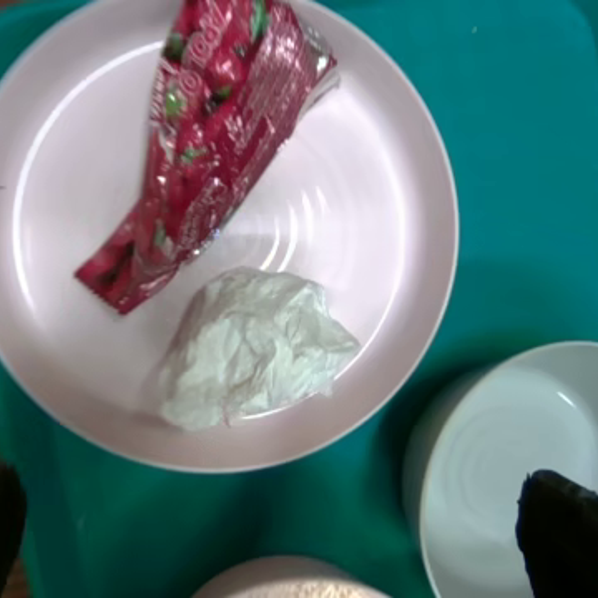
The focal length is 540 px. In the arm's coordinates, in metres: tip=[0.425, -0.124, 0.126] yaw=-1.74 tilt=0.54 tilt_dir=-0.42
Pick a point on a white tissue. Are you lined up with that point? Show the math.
White tissue: at (248, 351)
Going straight down, the gripper lands at: (230, 411)
Offset right in the picture: about 0.006 m
Offset up in the picture: about 0.022 m
Picture right, in the arm's axes = (cos(yaw), sin(yaw)) = (cos(-1.74), sin(-1.74)) = (-0.168, -0.986)
Picture up, in the arm's axes = (-sin(yaw), cos(yaw)) = (0.986, -0.168)
Move = offset right * picture right + offset up * picture up = 0.006 * (-0.168, -0.986) + 0.022 * (0.986, -0.168) = (0.021, -0.010) m
Target = tip + move = (0.425, -0.124) + (0.021, -0.010) = (0.446, -0.134) m
Distance to move = sqrt(0.021^2 + (-0.010)^2) = 0.023 m
Lined up (within 0.02 m)? 0.023 >= 0.02, so no
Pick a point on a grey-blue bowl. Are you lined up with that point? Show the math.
Grey-blue bowl: at (572, 449)
Going straight down, the gripper lands at: (230, 411)
Offset right in the picture: about 0.153 m
Offset up in the picture: about -0.022 m
Picture right, in the arm's axes = (cos(yaw), sin(yaw)) = (cos(-1.74), sin(-1.74)) = (-0.168, -0.986)
Picture up, in the arm's axes = (-sin(yaw), cos(yaw)) = (0.986, -0.168)
Move = offset right * picture right + offset up * picture up = 0.153 * (-0.168, -0.986) + (-0.022) * (0.986, -0.168) = (-0.047, -0.147) m
Target = tip + move = (0.425, -0.124) + (-0.047, -0.147) = (0.378, -0.271) m
Distance to move = sqrt((-0.047)^2 + (-0.147)^2) = 0.154 m
Lined up (within 0.02 m)? 0.154 >= 0.02, so no
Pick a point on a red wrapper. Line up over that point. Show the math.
Red wrapper: at (215, 151)
Going straight down, the gripper lands at: (230, 411)
Offset right in the picture: about -0.007 m
Offset up in the picture: about 0.095 m
Picture right, in the arm's axes = (cos(yaw), sin(yaw)) = (cos(-1.74), sin(-1.74)) = (-0.168, -0.986)
Picture up, in the arm's axes = (-sin(yaw), cos(yaw)) = (0.986, -0.168)
Move = offset right * picture right + offset up * picture up = -0.007 * (-0.168, -0.986) + 0.095 * (0.986, -0.168) = (0.095, -0.009) m
Target = tip + move = (0.425, -0.124) + (0.095, -0.009) = (0.520, -0.133) m
Distance to move = sqrt(0.095^2 + (-0.009)^2) = 0.095 m
Lined up before the move (within 0.02 m)? 0.095 >= 0.02, so no
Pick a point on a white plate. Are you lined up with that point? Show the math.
White plate: at (42, 185)
Going straight down, the gripper lands at: (230, 411)
Offset right in the picture: about -0.072 m
Offset up in the picture: about 0.085 m
Picture right, in the arm's axes = (cos(yaw), sin(yaw)) = (cos(-1.74), sin(-1.74)) = (-0.168, -0.986)
Picture up, in the arm's axes = (-sin(yaw), cos(yaw)) = (0.986, -0.168)
Move = offset right * picture right + offset up * picture up = -0.072 * (-0.168, -0.986) + 0.085 * (0.986, -0.168) = (0.096, 0.057) m
Target = tip + move = (0.425, -0.124) + (0.096, 0.057) = (0.521, -0.067) m
Distance to move = sqrt(0.096^2 + 0.057^2) = 0.112 m
Lined up (within 0.02 m)? 0.112 >= 0.02, so no
